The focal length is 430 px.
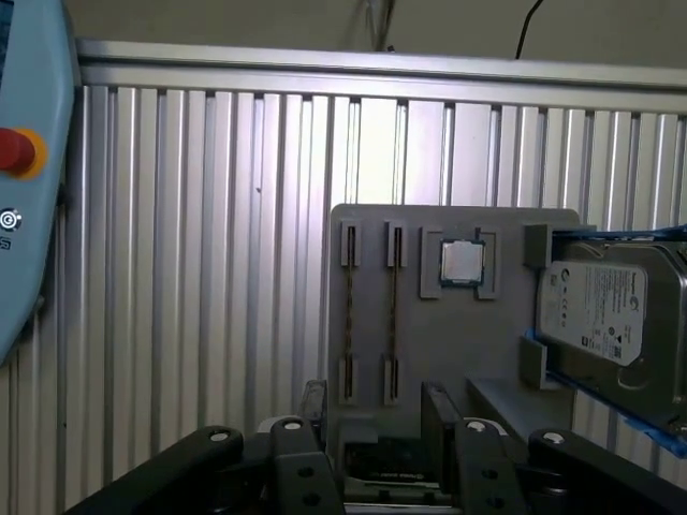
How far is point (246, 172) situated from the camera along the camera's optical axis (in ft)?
1.15

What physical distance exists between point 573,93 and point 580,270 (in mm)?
162

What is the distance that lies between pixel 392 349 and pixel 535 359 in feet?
0.37

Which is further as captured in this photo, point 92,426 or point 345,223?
point 92,426

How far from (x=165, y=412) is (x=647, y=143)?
46.8cm

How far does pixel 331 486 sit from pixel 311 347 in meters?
0.28

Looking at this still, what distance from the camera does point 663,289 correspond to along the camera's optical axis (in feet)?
0.72

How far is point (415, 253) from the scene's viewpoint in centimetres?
34.5

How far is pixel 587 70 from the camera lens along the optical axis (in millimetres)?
349

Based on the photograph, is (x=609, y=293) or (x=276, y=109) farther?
(x=276, y=109)

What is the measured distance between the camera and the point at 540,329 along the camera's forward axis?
339 millimetres

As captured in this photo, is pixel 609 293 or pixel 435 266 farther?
pixel 435 266

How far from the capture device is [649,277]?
0.23 meters

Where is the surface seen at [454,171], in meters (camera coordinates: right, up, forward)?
(0.092, 0.076, 0.352)

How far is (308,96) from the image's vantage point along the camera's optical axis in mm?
350

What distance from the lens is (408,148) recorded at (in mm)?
351

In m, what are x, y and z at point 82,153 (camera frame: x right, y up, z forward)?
(-0.216, 0.089, 0.347)
